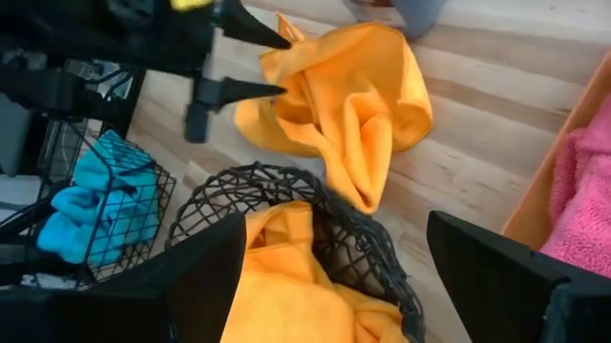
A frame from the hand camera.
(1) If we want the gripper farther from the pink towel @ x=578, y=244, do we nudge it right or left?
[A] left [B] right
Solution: A
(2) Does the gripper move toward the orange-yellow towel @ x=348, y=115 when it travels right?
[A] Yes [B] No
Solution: A
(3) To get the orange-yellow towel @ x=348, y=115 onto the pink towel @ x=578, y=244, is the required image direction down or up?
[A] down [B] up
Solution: A
